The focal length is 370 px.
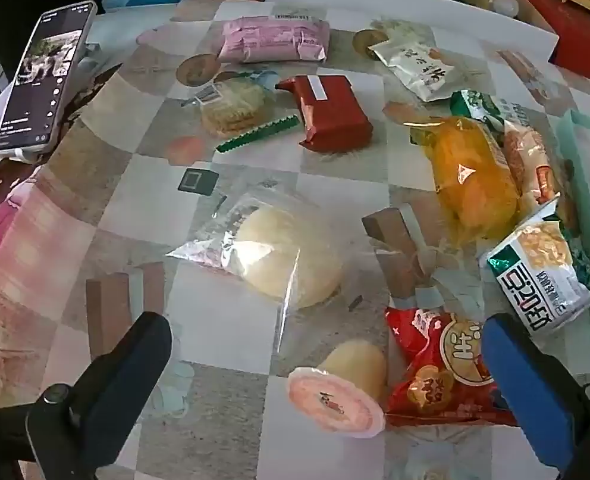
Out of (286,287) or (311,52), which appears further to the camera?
(311,52)

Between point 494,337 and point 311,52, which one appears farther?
point 311,52

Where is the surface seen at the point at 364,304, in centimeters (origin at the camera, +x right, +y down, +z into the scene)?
(3.9, 3.6, 20.1)

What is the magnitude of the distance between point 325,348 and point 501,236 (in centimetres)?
12.7

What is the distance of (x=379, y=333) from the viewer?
19.3 centimetres

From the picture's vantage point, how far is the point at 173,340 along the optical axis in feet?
0.61

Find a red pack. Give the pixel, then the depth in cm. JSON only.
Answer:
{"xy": [332, 112], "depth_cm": 24.4}

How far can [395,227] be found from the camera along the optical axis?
0.23 m

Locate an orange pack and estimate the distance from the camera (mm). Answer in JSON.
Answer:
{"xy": [472, 174], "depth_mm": 197}

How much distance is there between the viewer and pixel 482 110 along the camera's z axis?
0.26 metres

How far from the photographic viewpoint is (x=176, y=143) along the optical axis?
25.6 cm

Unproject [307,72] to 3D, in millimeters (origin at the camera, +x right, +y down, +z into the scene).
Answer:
(10, -150, 308)

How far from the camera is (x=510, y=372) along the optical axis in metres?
0.08

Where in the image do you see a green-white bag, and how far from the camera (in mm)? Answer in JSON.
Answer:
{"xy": [546, 270], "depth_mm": 169}

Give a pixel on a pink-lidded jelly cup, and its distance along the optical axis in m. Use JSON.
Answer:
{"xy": [341, 389], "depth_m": 0.145}

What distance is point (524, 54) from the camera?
35.5cm

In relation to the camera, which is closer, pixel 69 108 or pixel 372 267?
pixel 372 267

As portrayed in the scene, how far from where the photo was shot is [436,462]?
0.15 meters

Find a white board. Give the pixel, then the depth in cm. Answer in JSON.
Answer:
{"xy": [404, 8], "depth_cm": 37.4}

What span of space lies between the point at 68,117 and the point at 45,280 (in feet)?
0.56

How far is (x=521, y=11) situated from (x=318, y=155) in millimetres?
523

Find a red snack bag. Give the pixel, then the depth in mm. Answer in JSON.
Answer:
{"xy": [436, 368], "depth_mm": 134}

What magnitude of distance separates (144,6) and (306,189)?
38.9 cm
